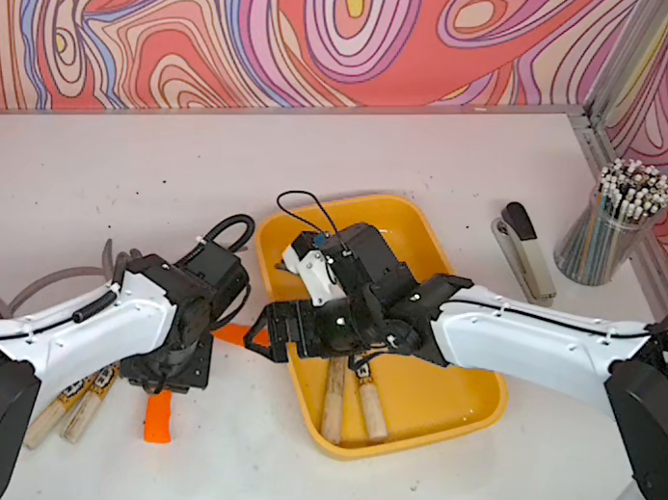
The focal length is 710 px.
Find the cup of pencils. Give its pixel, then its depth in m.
(628, 195), 0.882 m
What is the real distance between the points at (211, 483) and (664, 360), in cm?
52.6
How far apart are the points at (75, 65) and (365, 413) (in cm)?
72.1
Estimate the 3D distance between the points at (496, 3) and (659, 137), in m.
0.33
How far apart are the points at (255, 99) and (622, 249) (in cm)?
61.9
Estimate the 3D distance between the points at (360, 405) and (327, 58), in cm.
57.7
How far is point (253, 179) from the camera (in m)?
1.13
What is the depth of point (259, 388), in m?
0.91
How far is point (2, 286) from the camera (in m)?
1.01
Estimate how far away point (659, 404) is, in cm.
46.3
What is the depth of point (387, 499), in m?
0.83
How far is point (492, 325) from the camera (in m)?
0.59
